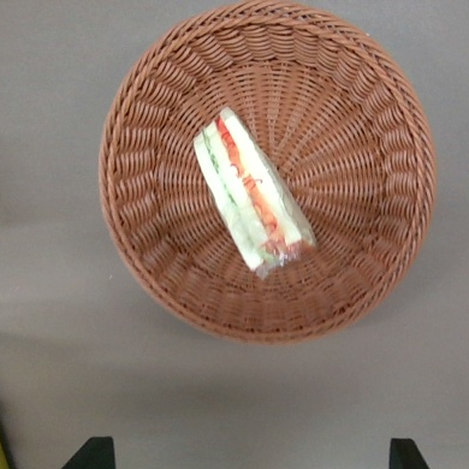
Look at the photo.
To face the basket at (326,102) head-on, the arm should shift in its camera frame up.
In the gripper's forward direction, the gap from the tips to the basket measures 11.3 inches.
Aligning the TCP with the basket requires a shift to the right.
